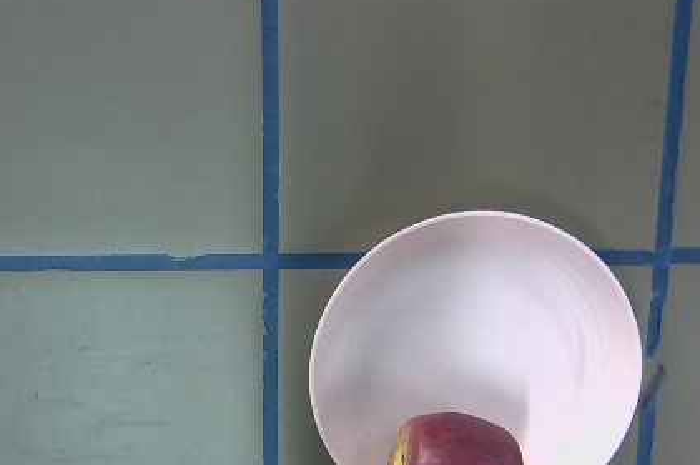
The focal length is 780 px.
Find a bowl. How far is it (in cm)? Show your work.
Position in the image: (483, 314)
Edge pixels: (313, 347), (638, 379)
Span in pixels = √((638 - 313)² + (379 - 347)²) = 327 px
Physical span ≈ 19.5 cm
Distance from the camera = focal length × physical span / span in pixels = 780 × 19.5 / 327 = 46.5 cm
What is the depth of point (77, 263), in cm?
48.3
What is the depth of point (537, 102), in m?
0.46
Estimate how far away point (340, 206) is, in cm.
47.4
